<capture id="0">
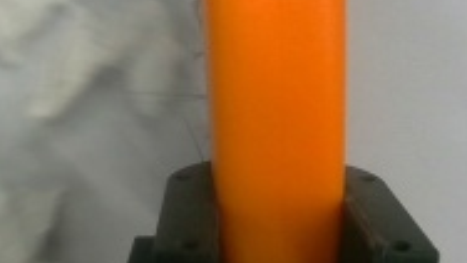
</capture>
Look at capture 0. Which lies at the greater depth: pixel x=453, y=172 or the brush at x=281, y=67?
Probably pixel x=453, y=172.
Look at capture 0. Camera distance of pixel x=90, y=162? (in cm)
Around 16.7cm.
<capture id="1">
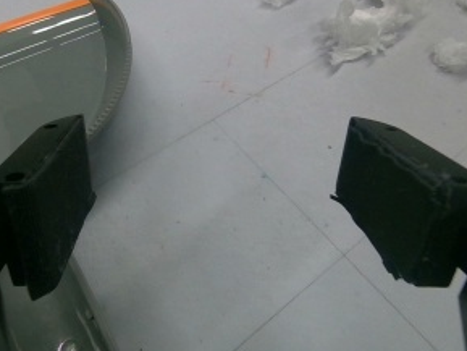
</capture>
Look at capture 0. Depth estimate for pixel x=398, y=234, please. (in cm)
The depth is 7.9cm.
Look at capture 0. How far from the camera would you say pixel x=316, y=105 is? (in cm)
I'd say 8.6cm.
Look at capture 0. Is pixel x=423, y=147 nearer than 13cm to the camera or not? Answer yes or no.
no
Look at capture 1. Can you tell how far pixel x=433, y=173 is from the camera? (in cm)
Depth: 8.1cm.
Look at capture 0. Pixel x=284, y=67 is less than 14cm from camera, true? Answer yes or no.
yes
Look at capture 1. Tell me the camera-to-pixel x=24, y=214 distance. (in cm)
Around 6.9cm.
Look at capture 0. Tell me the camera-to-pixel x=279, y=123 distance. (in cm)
It's roughly 8.6cm from the lens.
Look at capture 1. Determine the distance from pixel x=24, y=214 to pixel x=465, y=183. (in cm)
That's roughly 9.2cm.
